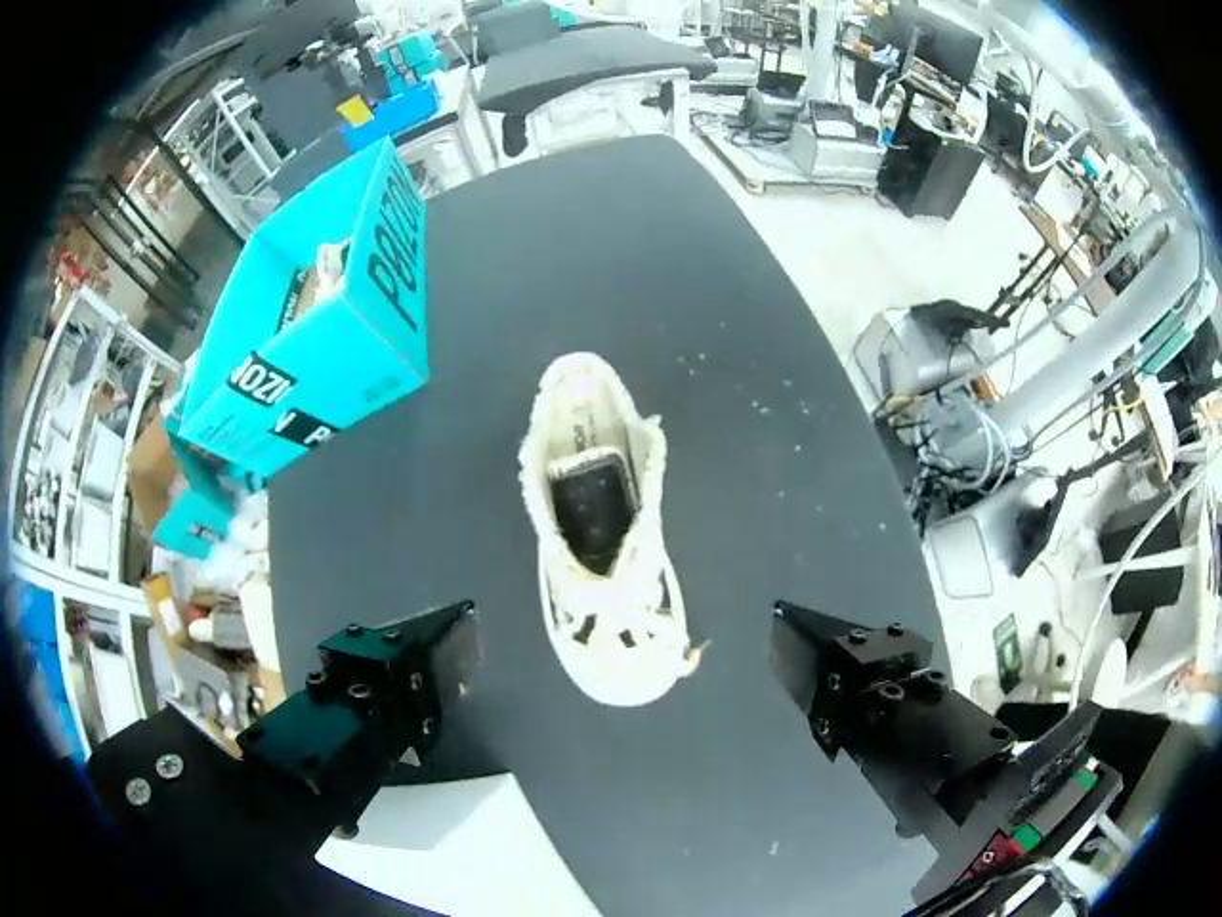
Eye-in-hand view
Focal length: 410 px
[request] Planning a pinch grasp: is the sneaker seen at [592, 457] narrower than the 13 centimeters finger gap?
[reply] Yep
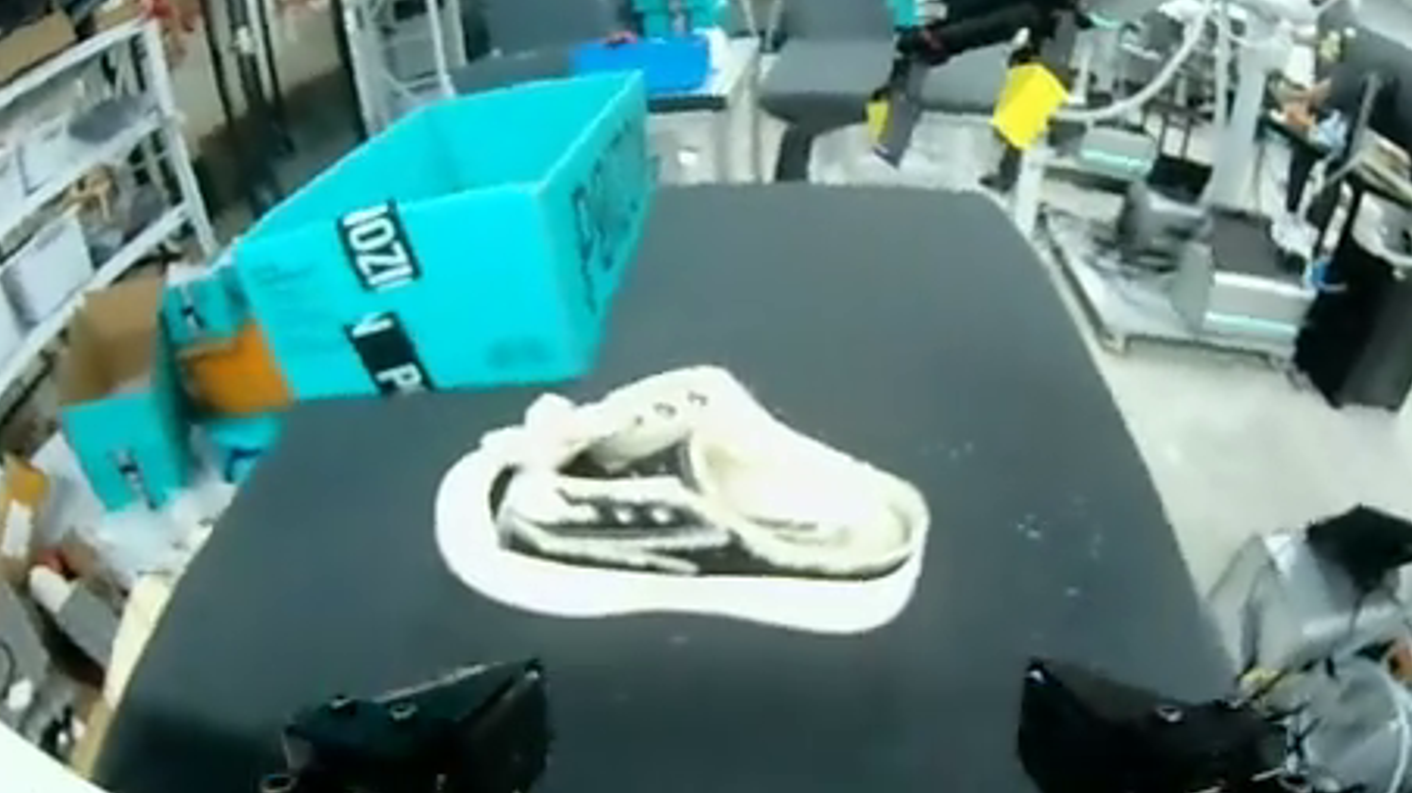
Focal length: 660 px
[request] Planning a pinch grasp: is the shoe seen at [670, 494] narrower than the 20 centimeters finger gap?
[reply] Yep
